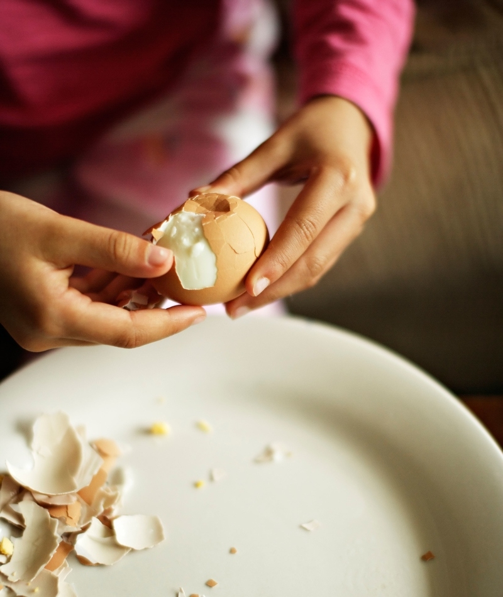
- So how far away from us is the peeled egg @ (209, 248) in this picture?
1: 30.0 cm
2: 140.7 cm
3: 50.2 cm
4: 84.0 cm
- 1
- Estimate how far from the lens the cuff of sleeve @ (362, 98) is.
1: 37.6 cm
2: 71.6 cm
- 1
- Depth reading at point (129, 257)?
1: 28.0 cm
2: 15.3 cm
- 1
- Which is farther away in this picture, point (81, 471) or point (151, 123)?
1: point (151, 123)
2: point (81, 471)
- 1
